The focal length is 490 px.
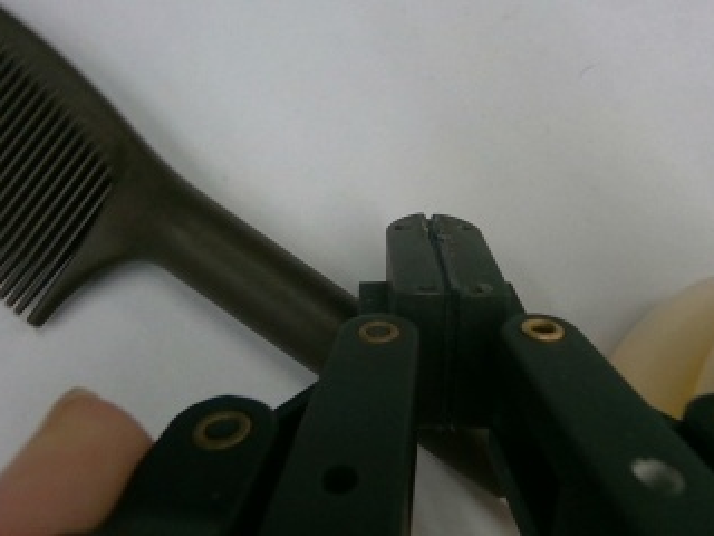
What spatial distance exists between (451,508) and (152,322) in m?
0.08

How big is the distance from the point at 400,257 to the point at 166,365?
0.06m

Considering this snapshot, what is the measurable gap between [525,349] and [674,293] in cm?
9.2

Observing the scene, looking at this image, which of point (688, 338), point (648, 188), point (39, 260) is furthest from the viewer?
point (648, 188)

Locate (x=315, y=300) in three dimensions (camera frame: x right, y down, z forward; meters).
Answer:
(-0.008, 0.007, 0.099)

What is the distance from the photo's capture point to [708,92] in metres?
0.15

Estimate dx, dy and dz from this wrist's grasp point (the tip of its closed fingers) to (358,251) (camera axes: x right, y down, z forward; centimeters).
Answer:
(-1.7, -1.1, 1.5)

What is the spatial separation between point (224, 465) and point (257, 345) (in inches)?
2.64

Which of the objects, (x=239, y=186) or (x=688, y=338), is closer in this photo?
(x=688, y=338)

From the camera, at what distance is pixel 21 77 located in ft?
0.41

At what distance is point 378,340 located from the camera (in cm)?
6.9

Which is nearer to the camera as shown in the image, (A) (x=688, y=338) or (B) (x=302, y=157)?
(A) (x=688, y=338)

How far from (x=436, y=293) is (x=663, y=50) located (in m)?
0.14

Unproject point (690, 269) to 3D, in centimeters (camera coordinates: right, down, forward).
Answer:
(9.6, 0.0, 13.2)

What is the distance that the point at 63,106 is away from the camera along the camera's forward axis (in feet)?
0.40

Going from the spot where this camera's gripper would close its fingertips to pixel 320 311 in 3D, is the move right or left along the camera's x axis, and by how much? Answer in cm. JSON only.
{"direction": "left", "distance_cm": 2.5}

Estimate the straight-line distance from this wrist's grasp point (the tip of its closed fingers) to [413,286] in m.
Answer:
0.03

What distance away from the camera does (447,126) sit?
0.454 ft

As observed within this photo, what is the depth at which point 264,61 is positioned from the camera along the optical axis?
0.14 m

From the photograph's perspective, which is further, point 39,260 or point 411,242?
point 39,260

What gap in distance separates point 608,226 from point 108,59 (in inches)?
5.71

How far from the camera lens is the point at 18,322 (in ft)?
0.38

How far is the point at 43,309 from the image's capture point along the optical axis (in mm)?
114

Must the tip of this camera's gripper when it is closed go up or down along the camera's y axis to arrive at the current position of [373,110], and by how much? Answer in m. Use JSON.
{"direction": "up", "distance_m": 0.051}

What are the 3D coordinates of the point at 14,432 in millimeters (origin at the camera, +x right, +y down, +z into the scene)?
(-73, 35, 110)

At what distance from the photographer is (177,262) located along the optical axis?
111 mm

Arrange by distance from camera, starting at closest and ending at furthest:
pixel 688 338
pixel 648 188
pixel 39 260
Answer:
1. pixel 688 338
2. pixel 39 260
3. pixel 648 188
